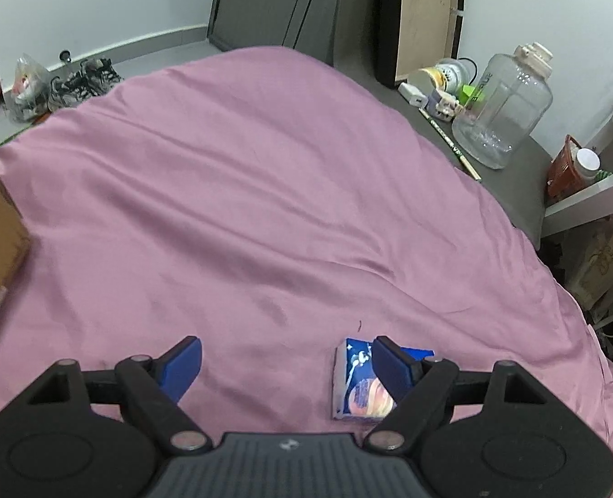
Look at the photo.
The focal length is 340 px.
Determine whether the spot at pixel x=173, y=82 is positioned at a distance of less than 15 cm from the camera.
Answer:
no
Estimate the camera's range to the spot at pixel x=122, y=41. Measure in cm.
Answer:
Roughly 98.0 cm from the viewpoint.
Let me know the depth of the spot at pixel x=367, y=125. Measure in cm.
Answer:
That's 36.0 cm.
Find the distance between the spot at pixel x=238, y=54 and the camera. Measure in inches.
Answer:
The camera is 15.3 in from the spot at pixel x=238, y=54.
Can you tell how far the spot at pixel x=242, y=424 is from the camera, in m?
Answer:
0.180 m from the camera.
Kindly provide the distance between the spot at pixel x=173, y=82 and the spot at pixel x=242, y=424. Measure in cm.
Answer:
It's about 33.7 cm.
